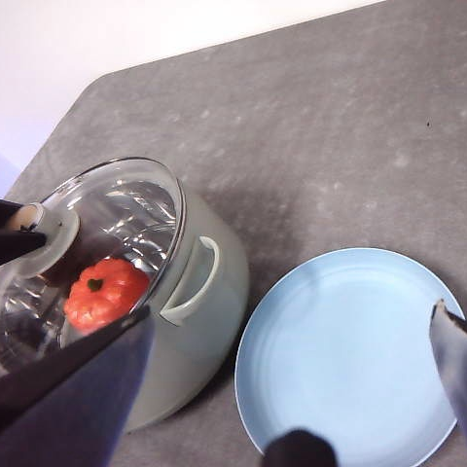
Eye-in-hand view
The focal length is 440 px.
<question>Where's the blue plate @ (336, 364) relative to you, gripper frame, all three ways? Give it in centimeters.</question>
<answer>right: 3.8cm, down: 17.1cm, forward: 19.6cm</answer>
<question>What's the camera's distance to the orange pumpkin @ (108, 287)? Give it in centimeters.</question>
<answer>40.1cm</answer>
<question>if the hand moves 10cm straight ahead, does it still fall short of the lid @ (125, 201)
Answer yes or no.</question>
<answer>yes</answer>
<question>lateral delta fingertips to the orange pumpkin @ (108, 287)
Give it in centimeters.</question>
<answer>left: 16.7cm</answer>
<question>Need the left-right offset of the lid @ (125, 201) wrt the fingertips. Give it in centimeters.</question>
<answer>left: 17.8cm</answer>
